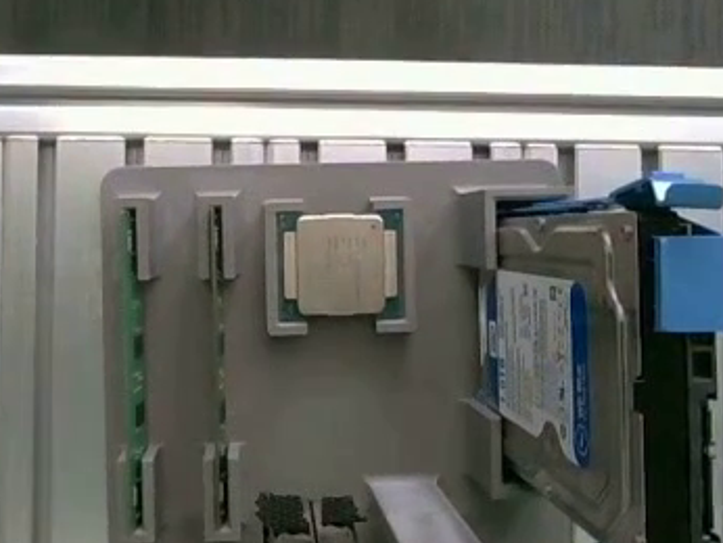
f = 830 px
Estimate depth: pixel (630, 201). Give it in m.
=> roughly 0.25 m
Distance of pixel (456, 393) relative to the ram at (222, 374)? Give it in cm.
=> roughly 11 cm
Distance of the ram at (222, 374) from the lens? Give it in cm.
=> roughly 36 cm
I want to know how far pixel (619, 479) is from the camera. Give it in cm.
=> roughly 25 cm
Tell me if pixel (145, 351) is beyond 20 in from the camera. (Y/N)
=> N
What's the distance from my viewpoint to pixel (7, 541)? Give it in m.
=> roughly 0.36 m
